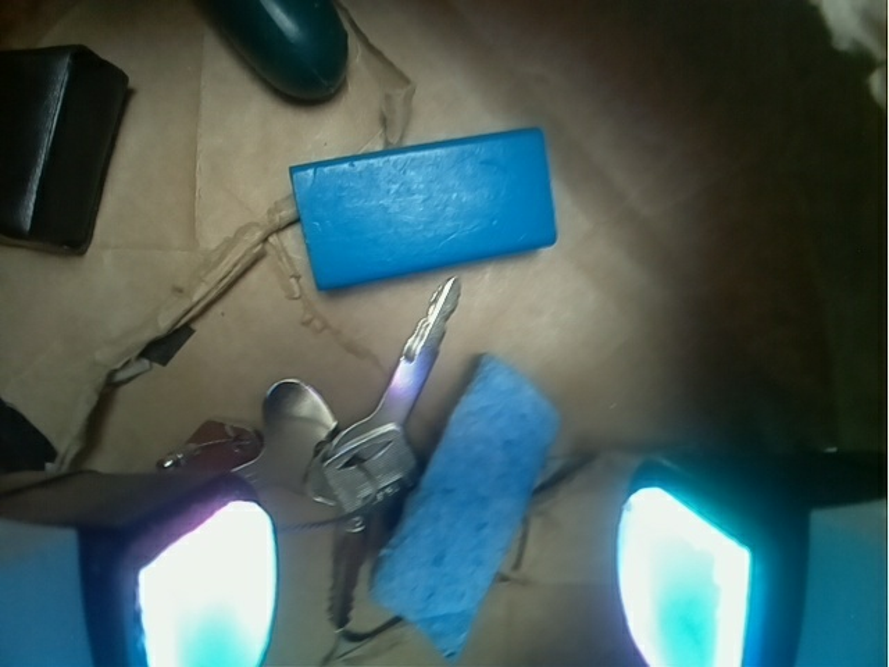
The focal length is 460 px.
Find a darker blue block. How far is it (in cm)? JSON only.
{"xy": [424, 209], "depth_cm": 10.9}
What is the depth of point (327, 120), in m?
0.119
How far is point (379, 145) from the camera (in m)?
0.121
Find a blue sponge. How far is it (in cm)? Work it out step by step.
Position in the image: (464, 521)
Edge pixels: (411, 621), (527, 379)
Apparent size = √((527 - 411)² + (621 - 379)²) = 268 px
Actual size ≈ 6.4 cm
Depth = focal length × actual size / apparent size = 460 × 6.4 / 268 = 11.0 cm
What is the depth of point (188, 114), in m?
0.116
